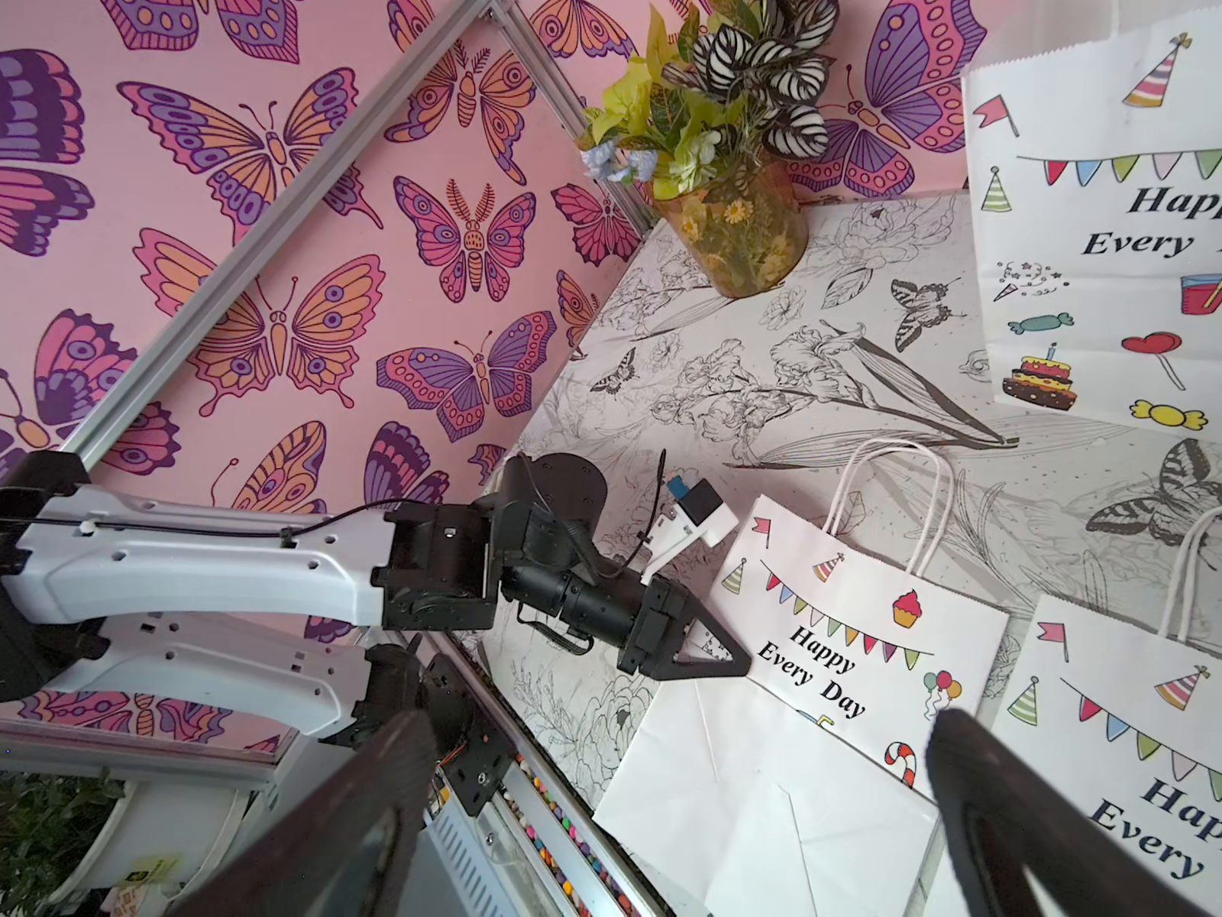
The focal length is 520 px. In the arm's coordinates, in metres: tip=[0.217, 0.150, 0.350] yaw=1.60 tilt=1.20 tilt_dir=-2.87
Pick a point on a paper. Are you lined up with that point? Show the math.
Paper: at (1196, 179)
Going straight down, the gripper lands at: (964, 846)
Error right in the image ≈ 0.201 m
Error up in the image ≈ 0.228 m
Image right, in the arm's axes = (cos(yaw), sin(yaw)) = (cos(1.60), sin(1.60)) = (-0.029, 1.000)
Image up, in the arm's axes = (-sin(yaw), cos(yaw)) = (-1.000, -0.029)
Move = error right × image right + error up × image up = 0.201 × (-0.029, 1.000) + 0.228 × (-1.000, -0.029) = (-0.234, 0.194) m
New position = tip + move = (0.217, 0.150) + (-0.234, 0.194) = (-0.017, 0.344) m
Length of the move = √((-0.234)² + 0.194²) = 0.304 m
Lined up (within 0.02 m)? 0.304 ≥ 0.02, so no
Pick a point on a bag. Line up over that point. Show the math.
Bag: at (870, 647)
Going straight down, the gripper lands at: (964, 846)
Error right in the image ≈ -0.031 m
Error up in the image ≈ 0.118 m
Image right, in the arm's axes = (cos(yaw), sin(yaw)) = (cos(1.60), sin(1.60)) = (-0.029, 1.000)
Image up, in the arm's axes = (-sin(yaw), cos(yaw)) = (-1.000, -0.029)
Move = error right × image right + error up × image up = -0.031 × (-0.029, 1.000) + 0.118 × (-1.000, -0.029) = (-0.117, -0.034) m
New position = tip + move = (0.217, 0.150) + (-0.117, -0.034) = (0.100, 0.116) m
Length of the move = √((-0.117)² + (-0.034)²) = 0.122 m
Lined up before the move (within 0.02 m)? 0.122 ≥ 0.02, so no
